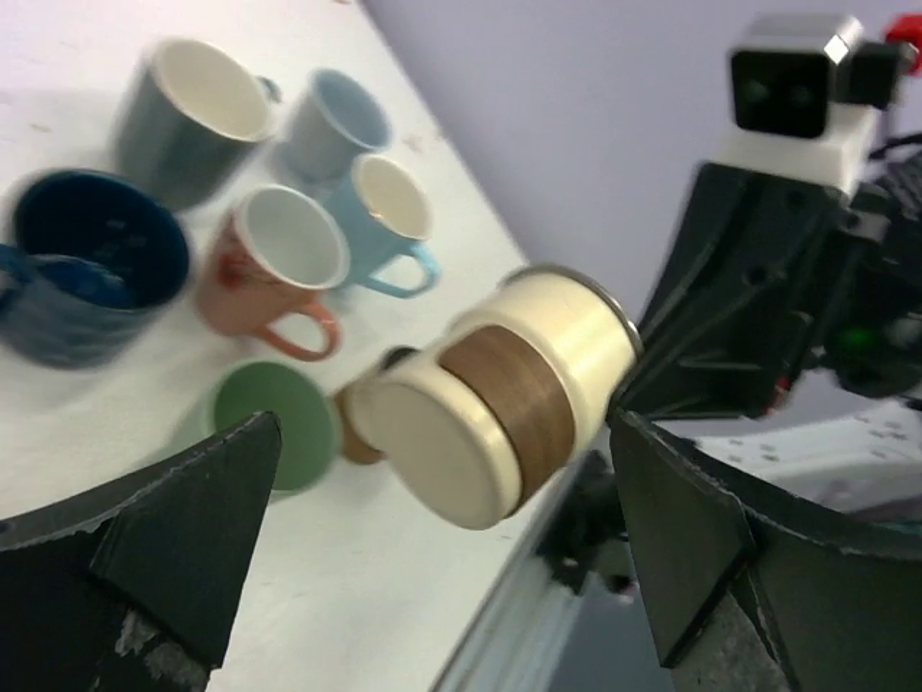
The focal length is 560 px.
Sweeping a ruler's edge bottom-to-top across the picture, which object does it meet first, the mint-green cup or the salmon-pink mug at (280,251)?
the mint-green cup
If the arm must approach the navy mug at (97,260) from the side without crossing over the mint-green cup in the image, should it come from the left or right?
left
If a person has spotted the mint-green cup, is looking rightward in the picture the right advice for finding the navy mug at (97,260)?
no
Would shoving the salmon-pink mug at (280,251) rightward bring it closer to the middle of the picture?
yes
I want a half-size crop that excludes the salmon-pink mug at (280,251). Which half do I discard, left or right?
left
